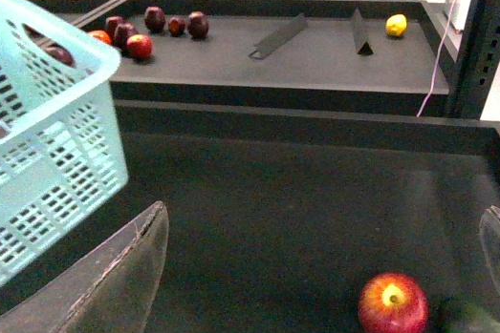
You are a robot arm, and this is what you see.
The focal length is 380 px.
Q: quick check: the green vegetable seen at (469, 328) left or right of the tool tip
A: For alignment with the green vegetable seen at (469, 328), the direction of travel is right.
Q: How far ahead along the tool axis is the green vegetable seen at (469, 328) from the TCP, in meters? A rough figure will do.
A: The approach-axis offset between the TCP and the green vegetable seen at (469, 328) is 0.19 meters.
